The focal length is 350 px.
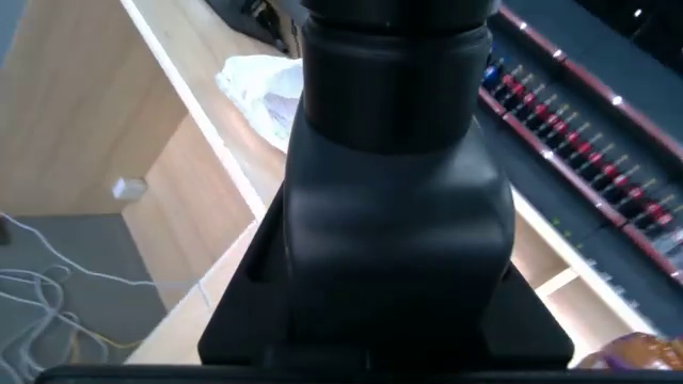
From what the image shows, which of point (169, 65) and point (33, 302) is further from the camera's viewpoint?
point (33, 302)

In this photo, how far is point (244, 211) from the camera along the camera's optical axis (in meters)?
1.07

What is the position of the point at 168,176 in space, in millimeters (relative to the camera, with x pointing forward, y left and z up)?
(1269, 628, 55)

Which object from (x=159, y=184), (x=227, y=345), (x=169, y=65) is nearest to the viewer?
(x=227, y=345)

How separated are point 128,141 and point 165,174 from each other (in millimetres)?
168

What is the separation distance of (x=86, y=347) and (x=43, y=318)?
145 mm

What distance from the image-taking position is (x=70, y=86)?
36.68 inches

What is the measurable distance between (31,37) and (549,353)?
112.5 cm

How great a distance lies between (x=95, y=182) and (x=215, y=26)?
797 millimetres

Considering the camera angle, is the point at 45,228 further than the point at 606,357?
Yes

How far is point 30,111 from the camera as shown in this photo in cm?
91.9

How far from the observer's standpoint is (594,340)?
61.8cm

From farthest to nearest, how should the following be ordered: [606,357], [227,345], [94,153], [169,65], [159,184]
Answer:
1. [159,184]
2. [94,153]
3. [169,65]
4. [606,357]
5. [227,345]

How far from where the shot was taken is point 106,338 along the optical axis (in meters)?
1.06

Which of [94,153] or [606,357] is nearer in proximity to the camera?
[606,357]

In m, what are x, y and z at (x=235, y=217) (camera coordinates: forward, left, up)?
(1.090, 0.330, -0.078)

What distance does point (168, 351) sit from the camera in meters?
0.46

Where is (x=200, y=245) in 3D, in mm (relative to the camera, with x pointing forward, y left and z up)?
(1171, 472, -180)

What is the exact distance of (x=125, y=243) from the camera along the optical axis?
132.1 centimetres

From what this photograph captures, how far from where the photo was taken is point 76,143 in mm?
1054

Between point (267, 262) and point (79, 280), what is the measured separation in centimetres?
135.8

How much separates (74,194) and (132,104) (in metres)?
0.40

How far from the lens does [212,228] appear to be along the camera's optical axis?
114.0 cm
